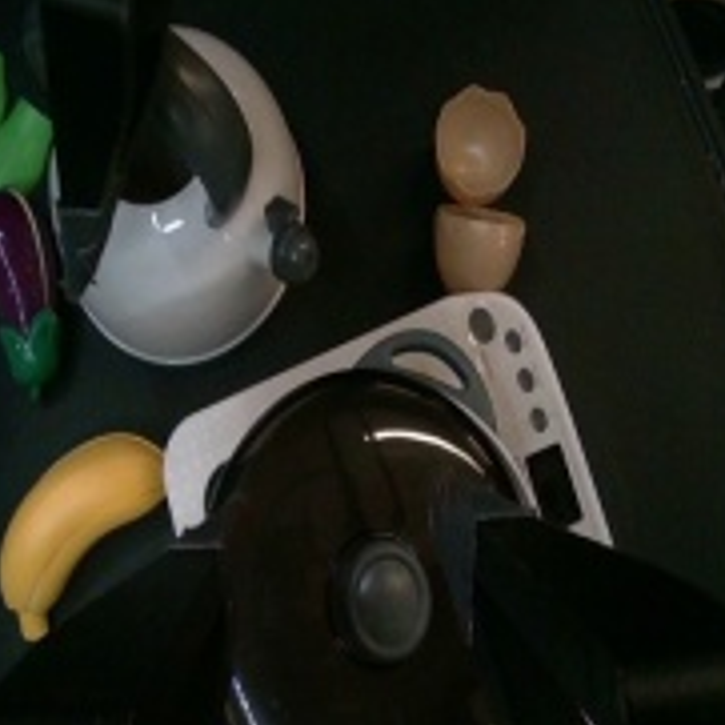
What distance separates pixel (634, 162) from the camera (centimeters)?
35.6 centimeters

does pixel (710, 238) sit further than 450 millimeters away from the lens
nope

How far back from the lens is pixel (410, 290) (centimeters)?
34.0 centimeters

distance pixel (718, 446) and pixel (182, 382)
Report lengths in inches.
10.9 inches

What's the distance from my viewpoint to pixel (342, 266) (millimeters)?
342 millimeters

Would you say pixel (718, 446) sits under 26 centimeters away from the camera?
nope

